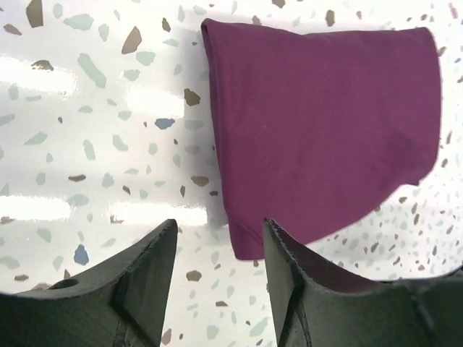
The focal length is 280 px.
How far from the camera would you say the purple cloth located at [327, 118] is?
29.1 centimeters or so.
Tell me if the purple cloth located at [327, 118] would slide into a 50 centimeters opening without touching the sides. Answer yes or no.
Yes
